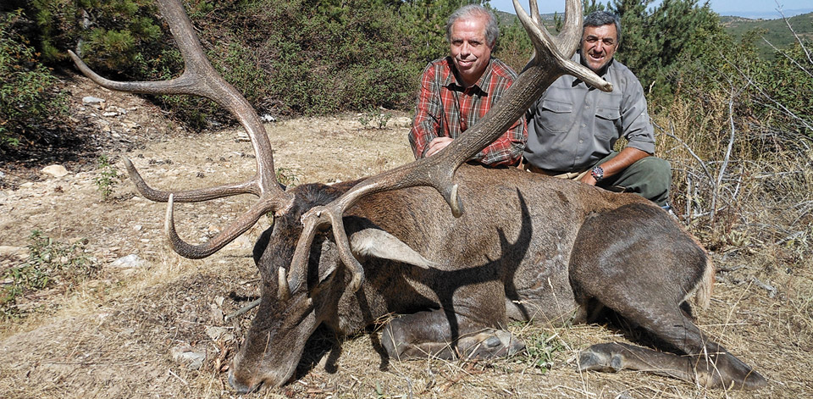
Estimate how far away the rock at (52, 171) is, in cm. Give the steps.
Endpoints: (41, 169), (67, 173)
True size ≈ 38.2 cm
Apparent size = √((67 − 41)² + (173 − 169)²) = 26 px
Focal length ≈ 520 px
Depth = focal length × true size / apparent size = 520 × 38.2 / 26 = 764.0 cm
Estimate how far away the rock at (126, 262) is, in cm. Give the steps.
Endpoints: (110, 264), (146, 262)
True size ≈ 36.4 cm
Apparent size = √((146 − 110)² + (264 − 262)²) = 36 px
Depth = focal length × true size / apparent size = 520 × 36.4 / 36 = 525.8 cm
